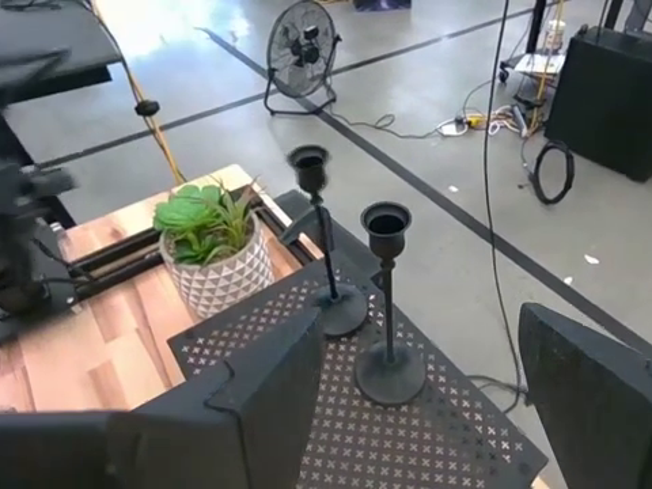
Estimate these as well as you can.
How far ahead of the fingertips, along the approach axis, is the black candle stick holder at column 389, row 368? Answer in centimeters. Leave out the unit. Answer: 26
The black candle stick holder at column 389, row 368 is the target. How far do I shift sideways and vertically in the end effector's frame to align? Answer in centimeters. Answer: left: 1, down: 20
